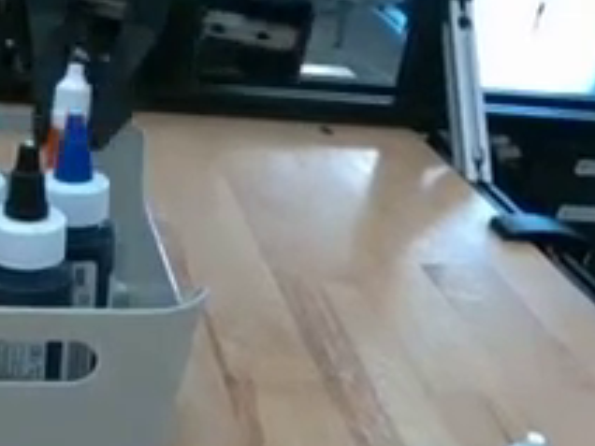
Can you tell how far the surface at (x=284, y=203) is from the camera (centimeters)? roughly 61.3 centimeters
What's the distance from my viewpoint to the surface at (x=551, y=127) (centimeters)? roughly 84.3 centimeters
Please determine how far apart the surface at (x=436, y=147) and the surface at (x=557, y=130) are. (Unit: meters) roughly 0.130 meters
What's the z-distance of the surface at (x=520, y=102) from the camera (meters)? roughly 0.867 meters
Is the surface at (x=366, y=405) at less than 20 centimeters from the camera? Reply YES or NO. NO
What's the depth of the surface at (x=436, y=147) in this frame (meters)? roughly 0.775 meters
